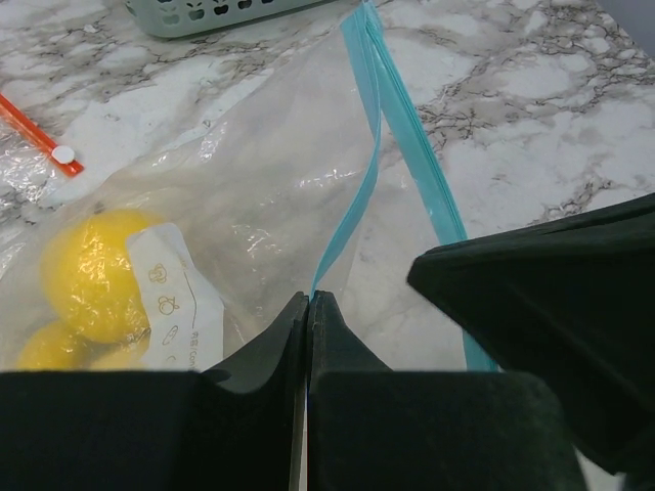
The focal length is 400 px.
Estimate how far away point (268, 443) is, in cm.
5.5
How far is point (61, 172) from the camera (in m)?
0.315
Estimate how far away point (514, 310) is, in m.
0.119
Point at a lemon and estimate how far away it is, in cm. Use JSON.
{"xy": [89, 285], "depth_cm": 20.4}
